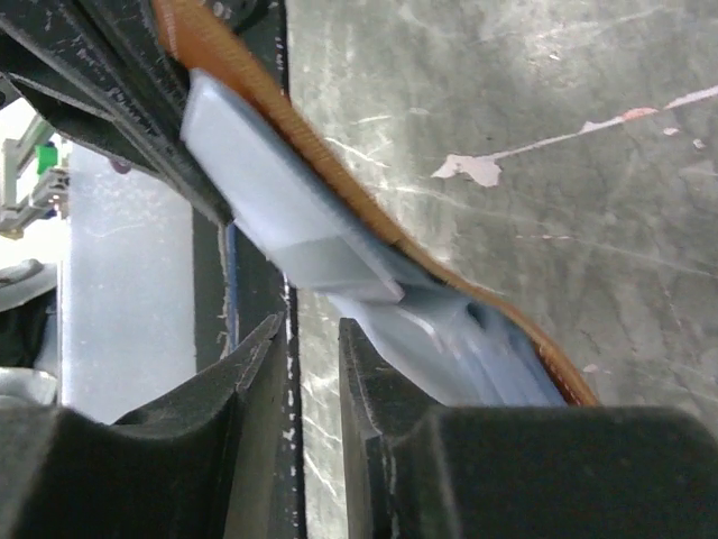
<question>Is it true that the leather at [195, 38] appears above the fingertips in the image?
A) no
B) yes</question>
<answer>B)</answer>
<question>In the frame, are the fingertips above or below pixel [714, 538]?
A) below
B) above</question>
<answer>B)</answer>
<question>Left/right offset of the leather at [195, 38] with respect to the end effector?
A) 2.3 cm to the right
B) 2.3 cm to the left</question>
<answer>B)</answer>
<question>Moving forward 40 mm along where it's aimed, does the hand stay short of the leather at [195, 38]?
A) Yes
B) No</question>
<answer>B)</answer>
